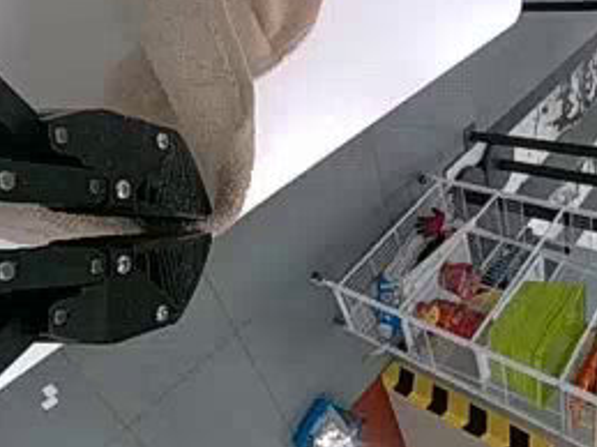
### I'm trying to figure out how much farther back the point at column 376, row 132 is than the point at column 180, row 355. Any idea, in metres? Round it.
0.3 metres

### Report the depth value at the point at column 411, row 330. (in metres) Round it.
1.7 metres

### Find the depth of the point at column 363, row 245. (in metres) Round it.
2.0 metres

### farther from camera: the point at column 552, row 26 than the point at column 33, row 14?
yep

